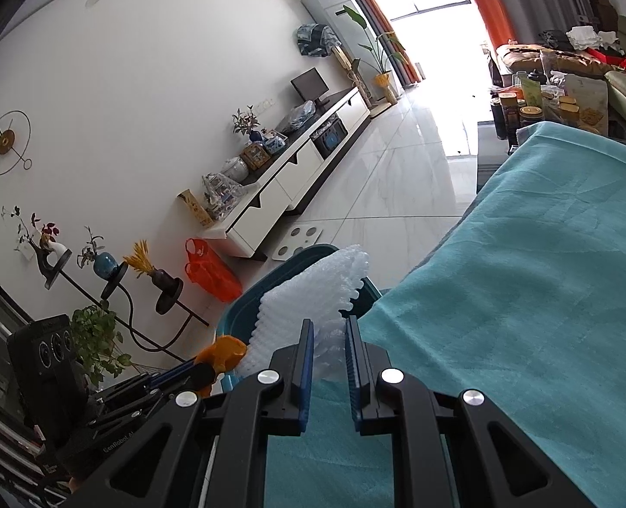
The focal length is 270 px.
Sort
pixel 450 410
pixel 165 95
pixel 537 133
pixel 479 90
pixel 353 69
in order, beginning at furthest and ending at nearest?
pixel 353 69, pixel 479 90, pixel 165 95, pixel 537 133, pixel 450 410

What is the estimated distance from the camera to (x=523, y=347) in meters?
0.096

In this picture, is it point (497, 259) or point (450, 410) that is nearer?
point (450, 410)

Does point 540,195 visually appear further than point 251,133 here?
No

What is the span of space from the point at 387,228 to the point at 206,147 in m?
1.361

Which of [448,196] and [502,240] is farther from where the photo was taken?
[448,196]

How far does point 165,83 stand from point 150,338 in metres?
1.754

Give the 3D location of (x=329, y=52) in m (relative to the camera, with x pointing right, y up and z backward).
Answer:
(0.149, 2.271, -2.365)

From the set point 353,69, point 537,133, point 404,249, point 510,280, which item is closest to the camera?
point 510,280

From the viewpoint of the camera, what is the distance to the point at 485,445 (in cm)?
4.1

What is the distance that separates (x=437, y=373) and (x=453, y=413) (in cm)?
6.1

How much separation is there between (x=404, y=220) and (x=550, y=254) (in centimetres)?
125.7

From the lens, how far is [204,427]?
61mm

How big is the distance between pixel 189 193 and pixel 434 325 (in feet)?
5.655

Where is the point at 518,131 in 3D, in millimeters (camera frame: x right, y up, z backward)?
(254, 158, -233)

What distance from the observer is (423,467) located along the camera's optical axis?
0.039m

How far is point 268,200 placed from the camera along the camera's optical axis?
1692mm

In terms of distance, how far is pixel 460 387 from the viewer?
0.337ft

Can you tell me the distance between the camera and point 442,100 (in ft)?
6.988

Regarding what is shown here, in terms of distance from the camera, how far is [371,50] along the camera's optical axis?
2.374 metres

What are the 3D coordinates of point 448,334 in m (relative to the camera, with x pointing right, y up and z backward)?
(0.073, -0.043, -0.126)

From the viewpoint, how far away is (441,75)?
105.17 inches

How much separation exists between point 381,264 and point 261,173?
1.015 metres
